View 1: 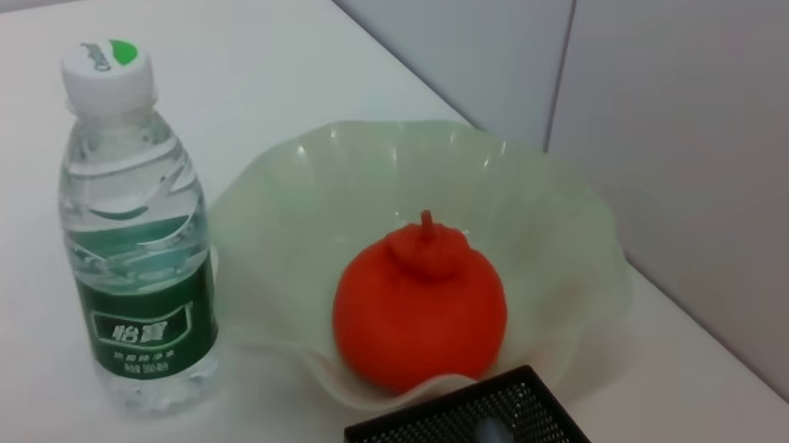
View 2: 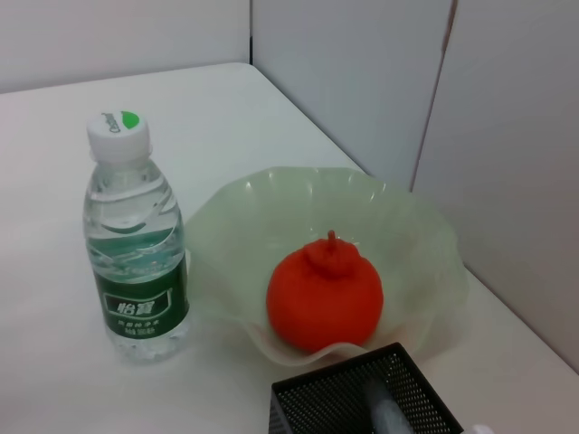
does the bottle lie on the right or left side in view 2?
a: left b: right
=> a: left
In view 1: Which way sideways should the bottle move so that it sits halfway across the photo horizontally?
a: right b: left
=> a: right
